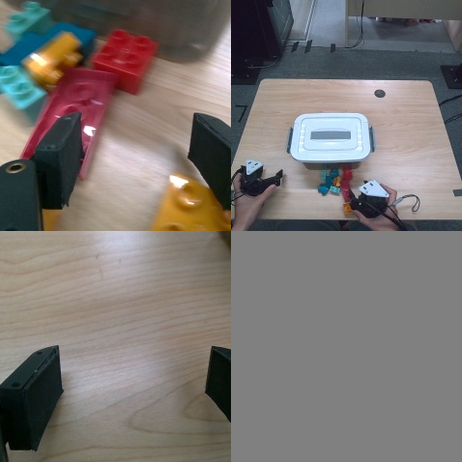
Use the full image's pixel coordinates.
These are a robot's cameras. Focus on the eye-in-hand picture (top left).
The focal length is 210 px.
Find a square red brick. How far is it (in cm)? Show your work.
Position in the image: (125, 58)
Opposite edges: (102, 49), (148, 69)
Size in pixels = √((148 − 102)² + (69 − 49)²) = 50 px
Actual size ≈ 3.1 cm
Distance from the camera = focal length × actual size ÷ size in pixels = 210 × 3.1 ÷ 50 = 13.0 cm
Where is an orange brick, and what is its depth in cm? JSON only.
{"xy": [185, 204], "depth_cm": 9.2}
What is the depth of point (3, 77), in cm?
11.6
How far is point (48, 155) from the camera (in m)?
0.065
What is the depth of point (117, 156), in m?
0.114
